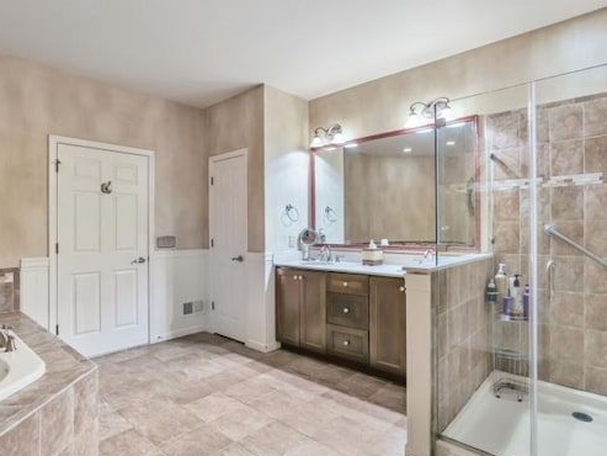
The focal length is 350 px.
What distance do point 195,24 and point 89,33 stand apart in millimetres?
841

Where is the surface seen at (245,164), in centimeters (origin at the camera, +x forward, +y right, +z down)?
(375, -59, -66)

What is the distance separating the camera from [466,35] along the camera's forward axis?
101 inches

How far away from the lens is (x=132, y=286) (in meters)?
3.74

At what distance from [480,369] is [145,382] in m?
2.55

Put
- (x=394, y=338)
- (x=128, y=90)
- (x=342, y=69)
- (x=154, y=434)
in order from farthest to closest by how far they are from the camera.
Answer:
(x=128, y=90) > (x=342, y=69) > (x=394, y=338) > (x=154, y=434)

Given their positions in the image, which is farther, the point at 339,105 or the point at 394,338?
the point at 339,105

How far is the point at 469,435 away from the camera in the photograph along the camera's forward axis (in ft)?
6.09

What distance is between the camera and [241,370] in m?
3.07

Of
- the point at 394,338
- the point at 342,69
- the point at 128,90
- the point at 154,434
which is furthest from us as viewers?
the point at 128,90

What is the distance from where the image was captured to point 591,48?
223cm

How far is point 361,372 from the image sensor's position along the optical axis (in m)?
2.93

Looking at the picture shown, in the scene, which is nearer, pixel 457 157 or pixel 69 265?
pixel 457 157

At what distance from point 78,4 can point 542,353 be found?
154 inches

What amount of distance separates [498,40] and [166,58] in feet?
8.81

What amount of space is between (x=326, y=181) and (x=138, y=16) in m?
2.15

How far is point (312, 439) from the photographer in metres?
2.02

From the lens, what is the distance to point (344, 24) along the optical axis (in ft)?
8.13

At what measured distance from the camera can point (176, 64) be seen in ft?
10.5

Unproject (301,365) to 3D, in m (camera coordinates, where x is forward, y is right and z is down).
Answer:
(3.14, -0.01, 1.23)

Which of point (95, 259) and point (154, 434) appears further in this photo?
point (95, 259)

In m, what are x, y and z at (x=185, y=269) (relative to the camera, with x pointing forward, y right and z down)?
(4.13, -1.34, 0.47)

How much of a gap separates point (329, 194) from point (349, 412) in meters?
2.20
